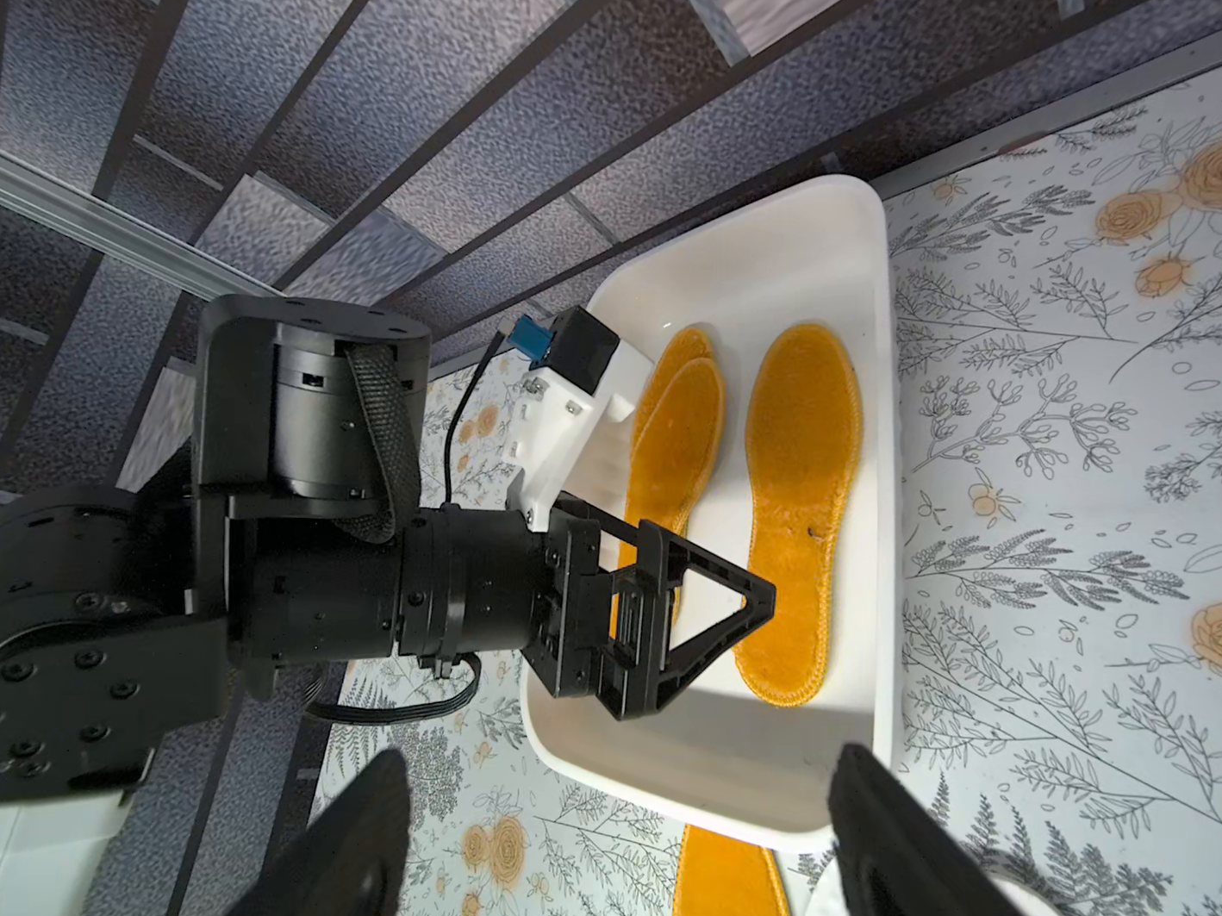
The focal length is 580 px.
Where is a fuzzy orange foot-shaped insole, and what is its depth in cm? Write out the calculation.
Position in the image: (805, 421)
Edges: (762, 699), (819, 326)
Span in the image = sqrt((819 - 762)^2 + (699 - 326)^2) = 377 px
Actual span ≈ 23.0 cm
Depth = focal length * actual span / span in the image = 580 * 23.0 / 377 = 35.4 cm
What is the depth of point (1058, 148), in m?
0.342
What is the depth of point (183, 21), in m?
0.422
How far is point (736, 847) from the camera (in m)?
0.334
